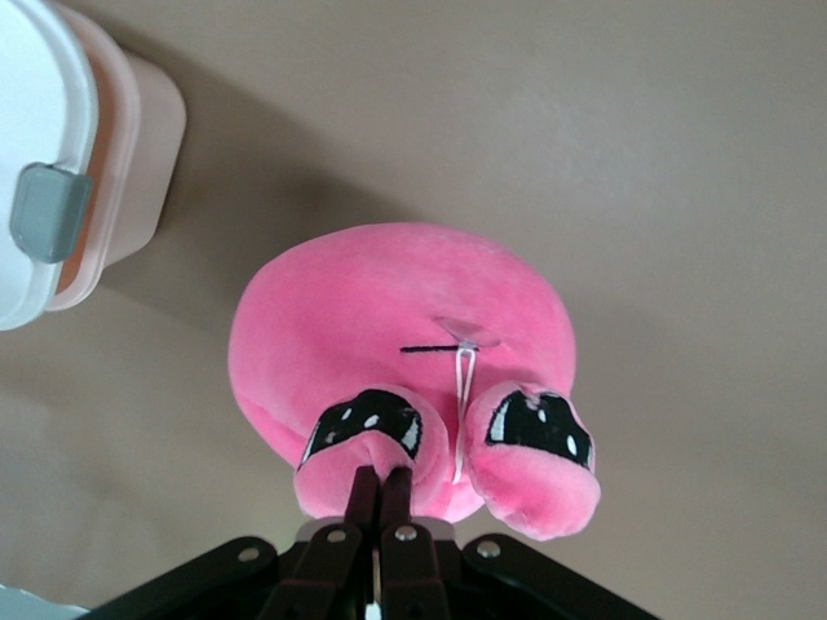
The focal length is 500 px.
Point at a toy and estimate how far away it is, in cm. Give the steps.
Location: (394, 345)
Edge pixels: (229, 356), (570, 390)
Size in pixels = √((570 − 229)² + (390 − 356)²) = 343 px
True size ≈ 15.5 cm
Distance = focal length × true size / size in pixels = 500 × 15.5 / 343 = 22.6 cm
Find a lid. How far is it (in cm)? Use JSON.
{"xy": [47, 96], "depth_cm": 31.4}
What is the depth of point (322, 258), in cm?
23.3
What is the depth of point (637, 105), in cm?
46.8
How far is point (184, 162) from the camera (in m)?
0.512
